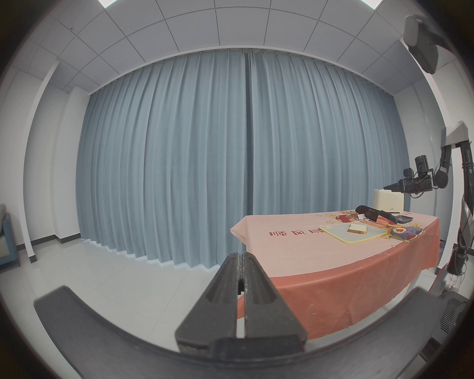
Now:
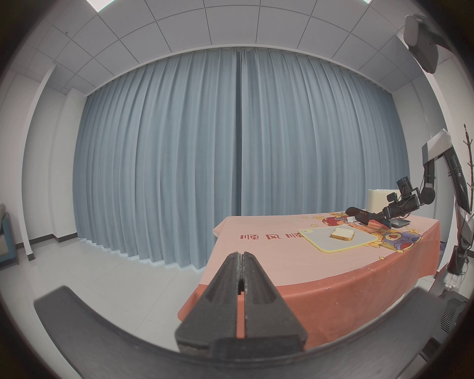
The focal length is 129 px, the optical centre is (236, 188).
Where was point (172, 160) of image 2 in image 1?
[183, 159]
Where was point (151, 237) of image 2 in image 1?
[160, 237]
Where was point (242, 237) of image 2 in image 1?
[271, 233]
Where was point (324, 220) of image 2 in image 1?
[336, 217]
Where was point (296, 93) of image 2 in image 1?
[304, 96]
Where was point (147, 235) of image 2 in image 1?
[156, 235]
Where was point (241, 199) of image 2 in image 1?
[252, 199]
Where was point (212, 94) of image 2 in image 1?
[223, 95]
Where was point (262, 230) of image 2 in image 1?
[287, 227]
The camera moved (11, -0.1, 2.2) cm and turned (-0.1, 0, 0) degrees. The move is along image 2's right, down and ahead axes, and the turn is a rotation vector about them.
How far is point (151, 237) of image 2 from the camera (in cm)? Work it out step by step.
Same point in image 1: (160, 237)
Lens distortion: too large to triangulate
Depth by eye: about 126.4 cm
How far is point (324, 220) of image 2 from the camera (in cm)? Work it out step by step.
Same point in image 1: (336, 217)
Lens distortion: too large to triangulate
Depth by eye: about 58.9 cm
